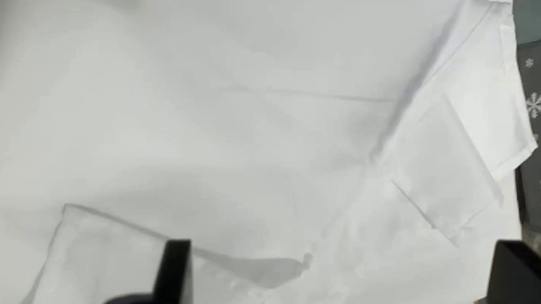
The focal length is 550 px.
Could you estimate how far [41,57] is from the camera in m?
0.329

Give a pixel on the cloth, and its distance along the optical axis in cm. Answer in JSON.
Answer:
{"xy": [171, 115], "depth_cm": 36.4}

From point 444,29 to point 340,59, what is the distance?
0.248ft

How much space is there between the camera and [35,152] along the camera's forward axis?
0.337 meters

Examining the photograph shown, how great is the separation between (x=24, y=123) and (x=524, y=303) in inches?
11.48

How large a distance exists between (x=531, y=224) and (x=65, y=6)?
0.754 meters

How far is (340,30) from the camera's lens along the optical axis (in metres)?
0.381

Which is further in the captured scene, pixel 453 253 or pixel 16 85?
pixel 453 253

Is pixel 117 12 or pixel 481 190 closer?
pixel 117 12

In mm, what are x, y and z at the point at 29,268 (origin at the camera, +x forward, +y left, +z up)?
(347, 157, -76)

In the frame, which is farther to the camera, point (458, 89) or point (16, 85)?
point (458, 89)

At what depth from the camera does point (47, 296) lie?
1.148ft

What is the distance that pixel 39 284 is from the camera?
1.145 feet

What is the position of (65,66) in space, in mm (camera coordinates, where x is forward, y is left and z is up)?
(335, 125, 52)

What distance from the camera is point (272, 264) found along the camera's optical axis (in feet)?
1.298

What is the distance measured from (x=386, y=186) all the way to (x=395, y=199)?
1.5 cm

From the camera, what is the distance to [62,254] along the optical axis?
35.3cm

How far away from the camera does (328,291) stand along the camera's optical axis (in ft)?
1.370
